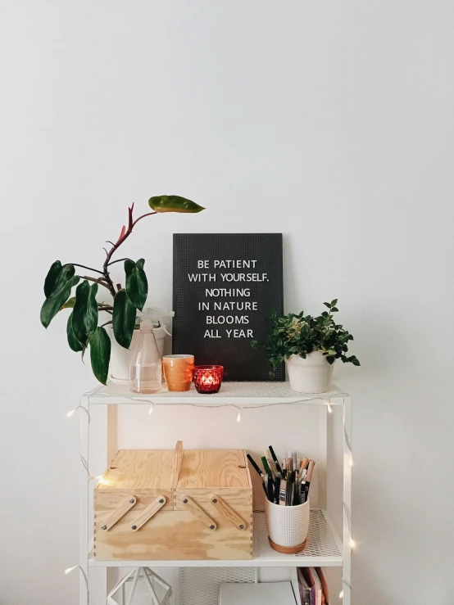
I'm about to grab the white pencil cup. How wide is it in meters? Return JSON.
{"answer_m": 0.12}
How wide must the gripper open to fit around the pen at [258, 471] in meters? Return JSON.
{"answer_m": 0.01}
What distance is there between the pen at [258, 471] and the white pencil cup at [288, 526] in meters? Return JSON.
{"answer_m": 0.17}
